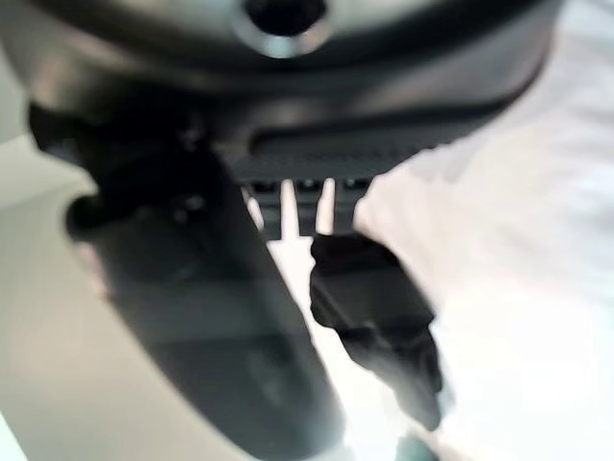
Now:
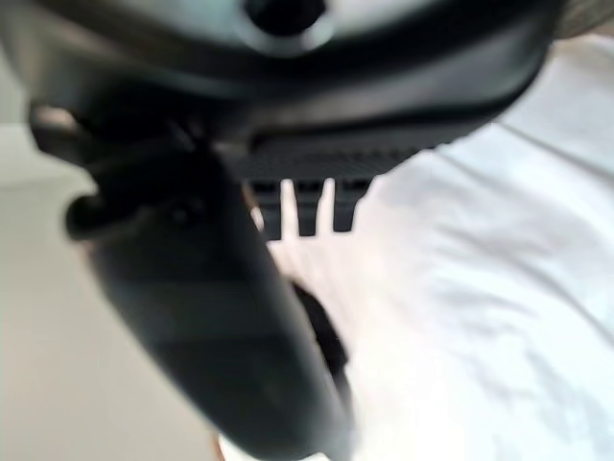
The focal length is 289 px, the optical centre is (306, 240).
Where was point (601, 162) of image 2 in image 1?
out of view
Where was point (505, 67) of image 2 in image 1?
on the gripper
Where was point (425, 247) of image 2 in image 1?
[526, 177]
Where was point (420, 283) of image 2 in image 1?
[519, 230]
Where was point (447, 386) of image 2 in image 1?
[562, 360]
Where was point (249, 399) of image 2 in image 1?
on the gripper
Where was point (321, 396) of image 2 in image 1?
on the gripper
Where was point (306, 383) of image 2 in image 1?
on the gripper
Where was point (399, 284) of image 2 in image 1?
[485, 234]
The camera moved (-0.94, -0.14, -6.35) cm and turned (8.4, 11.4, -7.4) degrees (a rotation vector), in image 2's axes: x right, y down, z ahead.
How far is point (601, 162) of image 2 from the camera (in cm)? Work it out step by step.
Match in image 1: out of view, so can't triangulate
Depth ≈ 25.1 cm
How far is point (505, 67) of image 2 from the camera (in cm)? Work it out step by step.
Match in image 1: it moves with the camera, so can't triangulate
Depth ≈ 5.6 cm
